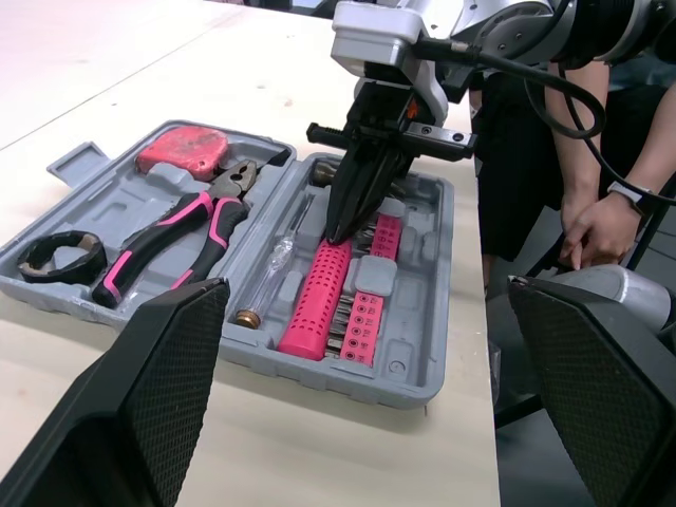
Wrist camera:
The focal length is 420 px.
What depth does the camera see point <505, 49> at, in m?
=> I'd say 0.276 meters.
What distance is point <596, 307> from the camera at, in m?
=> About 0.074 meters from the camera.
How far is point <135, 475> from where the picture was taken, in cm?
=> The camera is 6.2 centimeters from point <135, 475>.
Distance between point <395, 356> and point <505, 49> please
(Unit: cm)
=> My estimate is 21.7 centimeters.
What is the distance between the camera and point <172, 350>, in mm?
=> 70 millimeters.
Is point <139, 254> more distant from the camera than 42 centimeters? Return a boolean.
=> false
